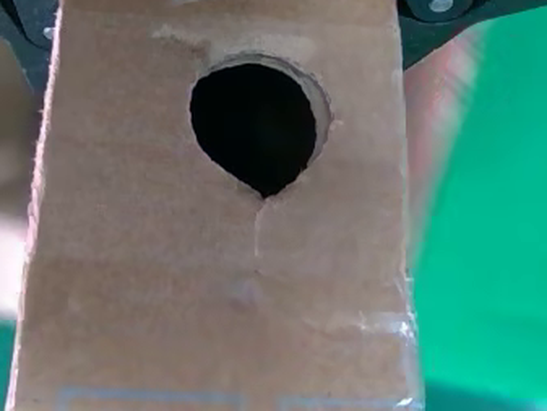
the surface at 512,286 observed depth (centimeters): 60.9
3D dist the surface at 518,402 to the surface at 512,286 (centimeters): 9.9
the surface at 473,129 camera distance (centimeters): 58.7
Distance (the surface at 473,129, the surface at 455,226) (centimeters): 8.2
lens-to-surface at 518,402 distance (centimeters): 62.5
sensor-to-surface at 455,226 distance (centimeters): 60.0
